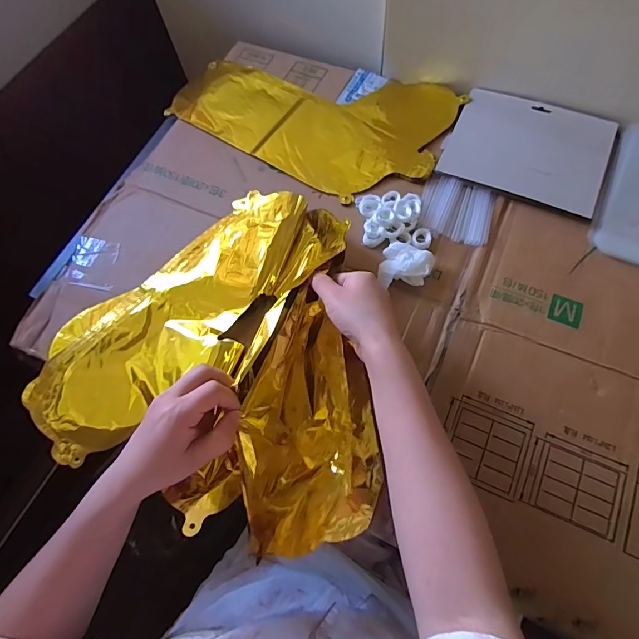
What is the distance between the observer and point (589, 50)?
549 mm

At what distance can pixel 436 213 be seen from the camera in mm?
514

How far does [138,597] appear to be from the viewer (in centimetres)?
76.3

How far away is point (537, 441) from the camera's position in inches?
16.19

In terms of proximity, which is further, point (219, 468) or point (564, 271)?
point (564, 271)

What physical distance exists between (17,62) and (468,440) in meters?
1.044

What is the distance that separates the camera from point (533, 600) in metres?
0.367

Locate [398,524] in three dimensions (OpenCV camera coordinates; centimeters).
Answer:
(6.4, 16.6, 33.2)

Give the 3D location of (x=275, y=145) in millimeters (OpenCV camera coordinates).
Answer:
(-62, -245, 575)

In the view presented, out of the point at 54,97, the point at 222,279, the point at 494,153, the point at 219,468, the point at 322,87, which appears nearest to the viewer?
the point at 219,468

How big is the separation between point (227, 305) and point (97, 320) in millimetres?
159

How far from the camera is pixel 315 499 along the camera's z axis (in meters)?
0.378

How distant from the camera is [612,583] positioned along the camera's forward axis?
1.211 feet

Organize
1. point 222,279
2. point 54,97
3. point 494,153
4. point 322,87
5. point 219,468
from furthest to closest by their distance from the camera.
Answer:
point 54,97 > point 322,87 > point 494,153 > point 222,279 > point 219,468

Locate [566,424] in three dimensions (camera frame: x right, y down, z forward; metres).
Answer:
(0.250, 0.107, 0.415)

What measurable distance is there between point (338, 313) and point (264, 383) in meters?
0.098

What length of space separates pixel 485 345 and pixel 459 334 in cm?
2.9

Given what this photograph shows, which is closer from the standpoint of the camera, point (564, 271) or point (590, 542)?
point (590, 542)

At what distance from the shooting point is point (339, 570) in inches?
19.69

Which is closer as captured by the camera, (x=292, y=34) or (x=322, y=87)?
(x=322, y=87)

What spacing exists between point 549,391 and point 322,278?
26.4 cm

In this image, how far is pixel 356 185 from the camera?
542 mm

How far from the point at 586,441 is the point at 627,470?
41mm
